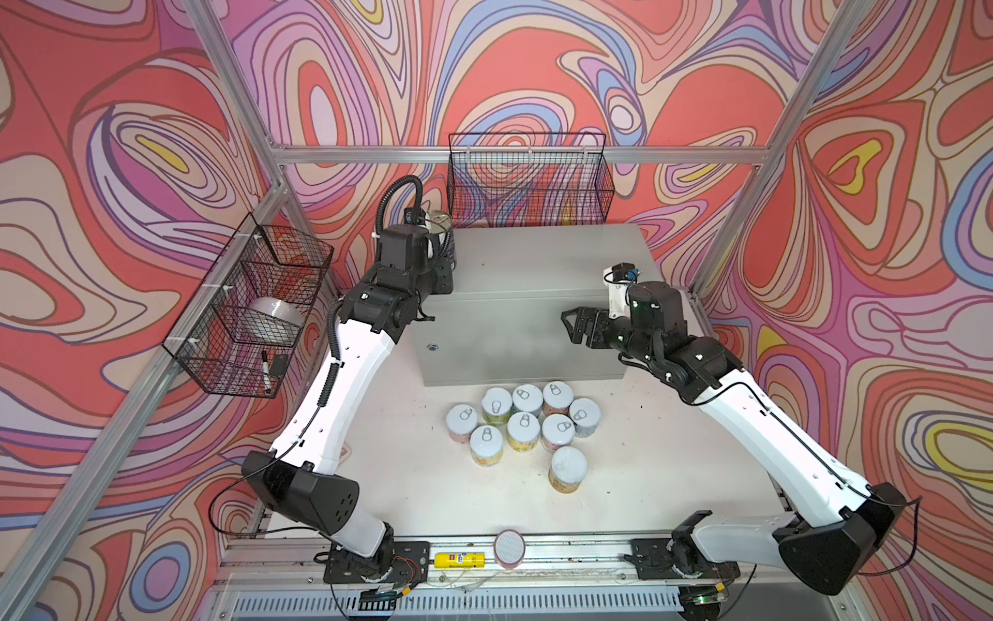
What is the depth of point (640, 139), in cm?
92.8
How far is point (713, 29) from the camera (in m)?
0.76
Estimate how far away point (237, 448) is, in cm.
80.8
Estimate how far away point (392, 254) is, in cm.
52.1
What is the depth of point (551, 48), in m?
0.79
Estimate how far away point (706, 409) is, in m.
0.50
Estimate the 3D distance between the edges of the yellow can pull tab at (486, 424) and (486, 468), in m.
0.09
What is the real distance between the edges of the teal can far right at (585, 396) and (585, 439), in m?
0.10
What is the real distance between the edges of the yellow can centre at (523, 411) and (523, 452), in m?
0.09
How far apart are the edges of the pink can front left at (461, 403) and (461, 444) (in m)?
0.09
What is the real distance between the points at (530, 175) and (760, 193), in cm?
59.8
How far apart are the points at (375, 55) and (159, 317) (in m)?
0.65
